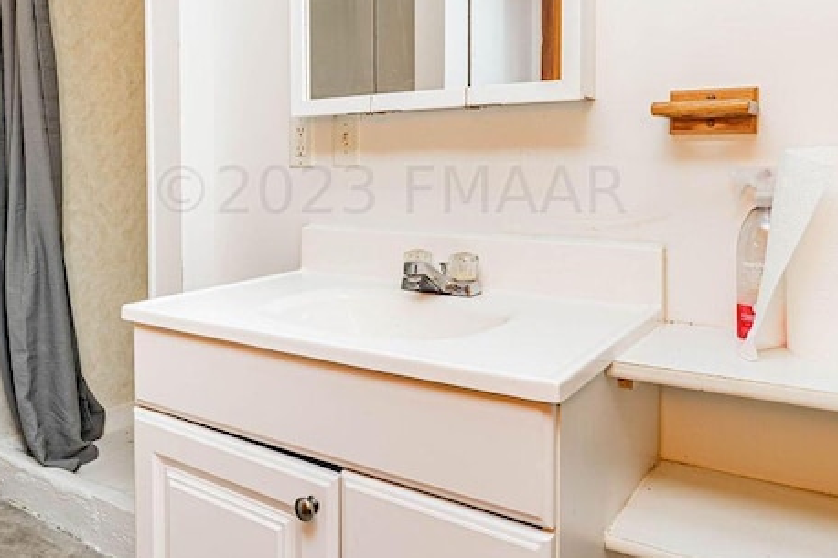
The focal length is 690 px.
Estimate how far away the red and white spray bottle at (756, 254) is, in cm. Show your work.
Edge pixels: (760, 170), (742, 341)
Physical span ≈ 26.1 cm
Span in the image = √((760 - 742)² + (341 - 170)²) = 172 px
Distance = focal length · physical span / span in the image = 690 · 26.1 / 172 = 104.7 cm
